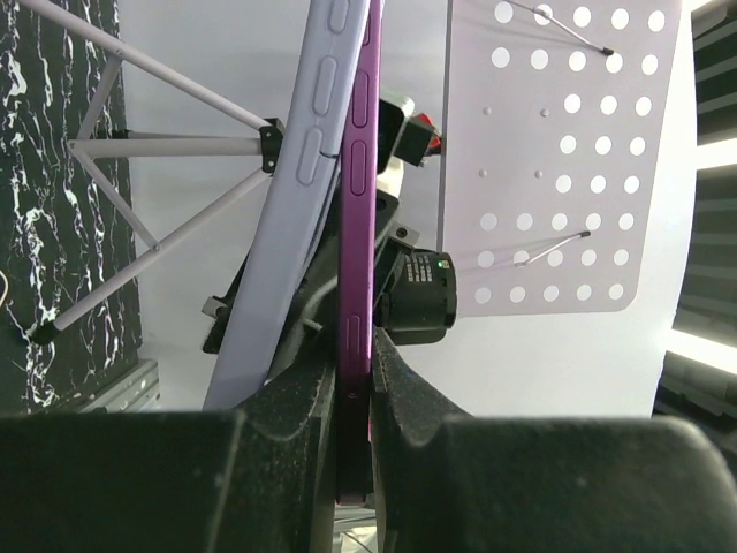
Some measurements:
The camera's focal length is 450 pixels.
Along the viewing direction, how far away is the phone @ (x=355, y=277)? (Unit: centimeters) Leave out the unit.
9.9

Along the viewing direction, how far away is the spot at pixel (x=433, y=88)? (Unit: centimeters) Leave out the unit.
76.1

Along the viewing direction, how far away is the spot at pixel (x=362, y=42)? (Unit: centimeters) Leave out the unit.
9.6

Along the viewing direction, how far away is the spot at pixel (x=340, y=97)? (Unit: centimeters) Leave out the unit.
9.5

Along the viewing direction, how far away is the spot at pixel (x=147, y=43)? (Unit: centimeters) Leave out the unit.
71.5

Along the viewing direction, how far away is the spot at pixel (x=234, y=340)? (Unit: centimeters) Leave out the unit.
10.0

